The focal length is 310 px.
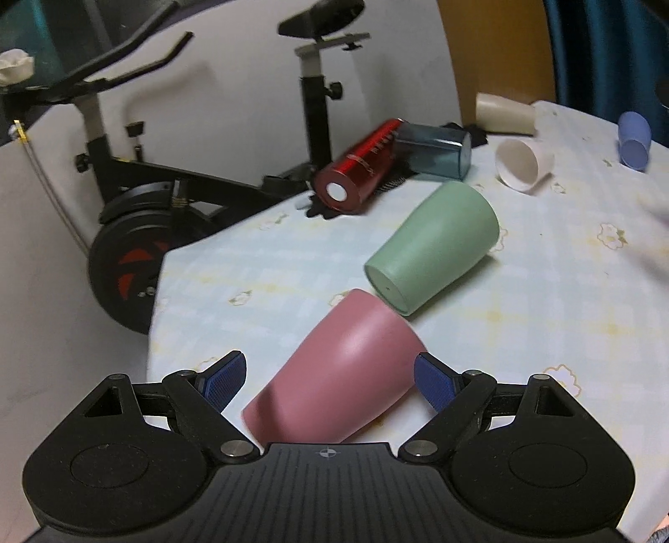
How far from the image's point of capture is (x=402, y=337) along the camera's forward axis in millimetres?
147

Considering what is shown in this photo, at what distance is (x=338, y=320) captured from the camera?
160 millimetres

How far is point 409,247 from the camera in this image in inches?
8.13

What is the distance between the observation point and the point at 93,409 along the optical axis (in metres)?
0.07

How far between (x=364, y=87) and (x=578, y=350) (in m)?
1.04

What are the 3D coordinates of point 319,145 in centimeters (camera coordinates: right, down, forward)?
(-2.8, -35.1, 73.8)

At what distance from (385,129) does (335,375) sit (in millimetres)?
351

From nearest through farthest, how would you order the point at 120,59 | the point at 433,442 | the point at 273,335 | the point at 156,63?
the point at 433,442, the point at 273,335, the point at 120,59, the point at 156,63

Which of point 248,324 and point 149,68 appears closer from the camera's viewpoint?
point 248,324

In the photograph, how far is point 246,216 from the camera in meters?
0.79

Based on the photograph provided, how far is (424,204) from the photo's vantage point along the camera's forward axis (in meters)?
0.22

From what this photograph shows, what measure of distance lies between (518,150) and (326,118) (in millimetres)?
545

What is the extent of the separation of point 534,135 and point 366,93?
2.302ft

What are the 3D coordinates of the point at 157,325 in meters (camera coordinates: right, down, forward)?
(-0.202, 0.048, 0.323)

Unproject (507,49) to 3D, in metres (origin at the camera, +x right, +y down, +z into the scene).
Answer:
(0.356, -0.473, 0.421)

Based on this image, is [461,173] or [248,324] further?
[461,173]

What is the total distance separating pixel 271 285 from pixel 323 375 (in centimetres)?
17.5

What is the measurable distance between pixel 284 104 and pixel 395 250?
34.75 inches

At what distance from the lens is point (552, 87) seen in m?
0.50

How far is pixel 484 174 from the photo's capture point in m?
0.34

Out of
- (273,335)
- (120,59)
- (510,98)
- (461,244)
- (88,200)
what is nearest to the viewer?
(461,244)

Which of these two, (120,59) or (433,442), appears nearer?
(433,442)

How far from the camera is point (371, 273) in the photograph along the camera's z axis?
220mm
